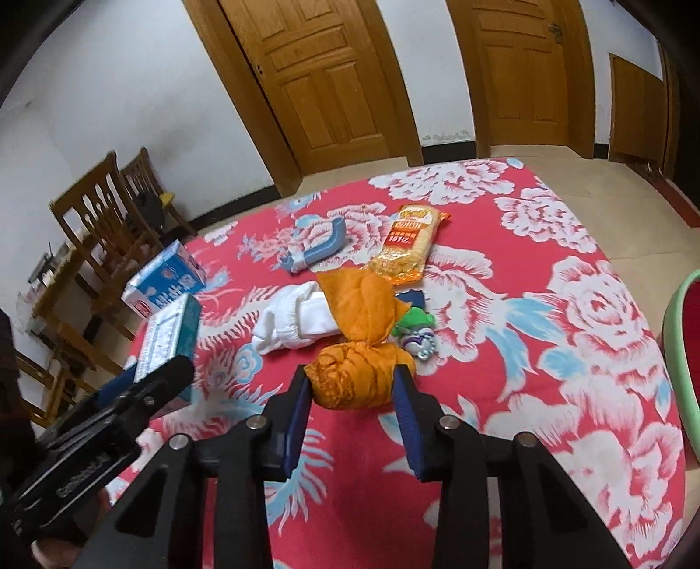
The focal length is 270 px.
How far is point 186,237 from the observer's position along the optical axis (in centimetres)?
199.2

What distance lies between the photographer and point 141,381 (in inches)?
4.06

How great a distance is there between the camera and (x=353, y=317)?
0.419 feet

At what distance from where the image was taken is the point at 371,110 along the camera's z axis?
4.566 feet

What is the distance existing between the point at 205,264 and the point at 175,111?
5.749 ft

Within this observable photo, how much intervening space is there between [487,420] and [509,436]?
0.02 m

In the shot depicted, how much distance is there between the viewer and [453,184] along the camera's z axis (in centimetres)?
27.9

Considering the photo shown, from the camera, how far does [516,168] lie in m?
0.27

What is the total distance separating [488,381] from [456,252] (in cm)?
11.5

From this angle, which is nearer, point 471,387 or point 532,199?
point 471,387

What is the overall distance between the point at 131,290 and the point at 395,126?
172.6cm

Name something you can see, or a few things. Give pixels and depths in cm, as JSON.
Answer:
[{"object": "knotted orange bag", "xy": [357, 350], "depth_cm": 12.2}]

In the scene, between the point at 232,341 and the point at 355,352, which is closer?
the point at 355,352

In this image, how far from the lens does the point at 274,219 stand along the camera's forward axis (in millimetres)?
355

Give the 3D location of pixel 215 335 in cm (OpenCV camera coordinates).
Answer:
(-13.4, 3.1, 24.3)

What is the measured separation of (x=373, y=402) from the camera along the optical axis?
0.393ft

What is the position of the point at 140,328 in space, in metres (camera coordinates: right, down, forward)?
(-0.314, 0.036, 0.311)

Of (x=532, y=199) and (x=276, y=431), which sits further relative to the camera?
(x=532, y=199)
